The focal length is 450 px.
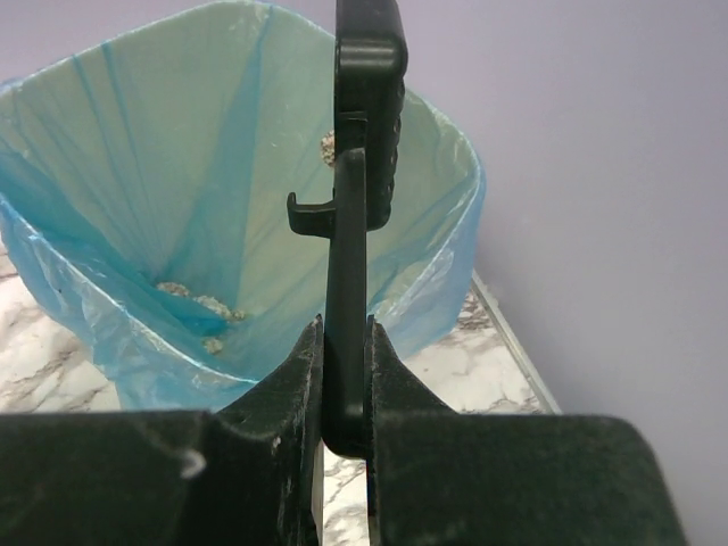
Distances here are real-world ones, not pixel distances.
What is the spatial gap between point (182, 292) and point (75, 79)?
223mm

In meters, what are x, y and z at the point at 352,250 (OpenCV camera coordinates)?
(-0.005, -0.008, 0.141)

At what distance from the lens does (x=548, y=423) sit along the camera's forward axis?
0.038 meters

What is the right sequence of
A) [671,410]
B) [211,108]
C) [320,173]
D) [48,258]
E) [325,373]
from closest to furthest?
[325,373] → [48,258] → [211,108] → [320,173] → [671,410]

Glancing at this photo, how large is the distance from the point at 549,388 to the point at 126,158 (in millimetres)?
493

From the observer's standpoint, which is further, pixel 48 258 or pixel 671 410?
pixel 671 410

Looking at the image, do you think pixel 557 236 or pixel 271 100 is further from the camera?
pixel 557 236

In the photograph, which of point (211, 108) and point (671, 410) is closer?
point (211, 108)

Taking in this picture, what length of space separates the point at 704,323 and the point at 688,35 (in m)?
0.218

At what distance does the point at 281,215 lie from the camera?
15.00 inches

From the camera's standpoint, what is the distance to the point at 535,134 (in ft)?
1.469

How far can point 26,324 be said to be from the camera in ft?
1.322

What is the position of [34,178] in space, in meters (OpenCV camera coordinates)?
(-0.167, -0.049, 0.222)

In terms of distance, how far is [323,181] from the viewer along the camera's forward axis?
34.5 centimetres

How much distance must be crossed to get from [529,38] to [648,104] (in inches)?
5.35

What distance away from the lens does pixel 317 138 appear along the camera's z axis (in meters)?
0.325

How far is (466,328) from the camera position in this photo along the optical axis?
1.698 feet

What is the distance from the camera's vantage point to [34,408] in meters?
0.375

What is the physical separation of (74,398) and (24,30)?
372mm

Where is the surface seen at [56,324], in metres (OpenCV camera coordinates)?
(-0.288, 0.046, 0.409)

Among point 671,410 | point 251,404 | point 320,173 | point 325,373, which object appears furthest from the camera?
point 671,410

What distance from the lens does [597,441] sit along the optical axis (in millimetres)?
37

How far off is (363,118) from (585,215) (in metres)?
0.330
